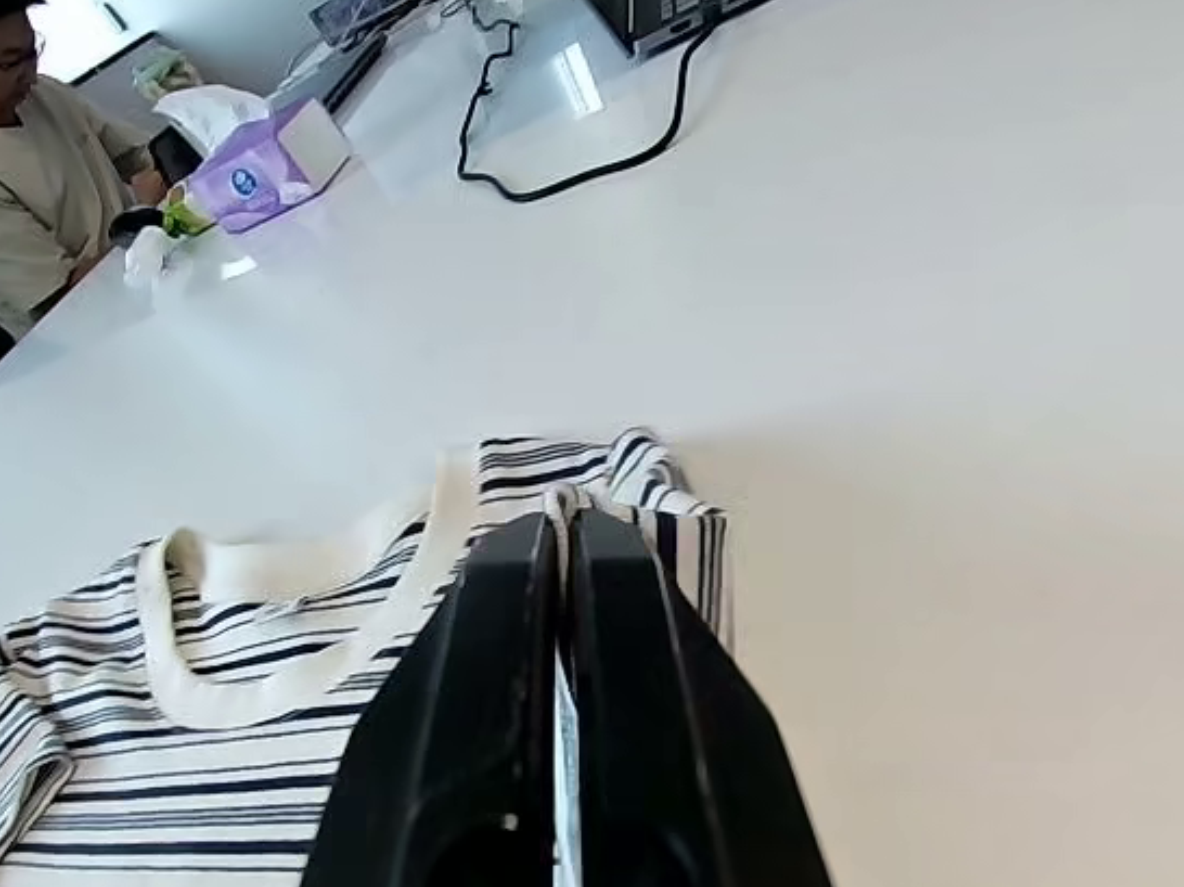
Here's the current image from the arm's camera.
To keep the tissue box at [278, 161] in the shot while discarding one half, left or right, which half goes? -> Right.
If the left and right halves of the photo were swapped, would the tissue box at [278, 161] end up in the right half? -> Yes.
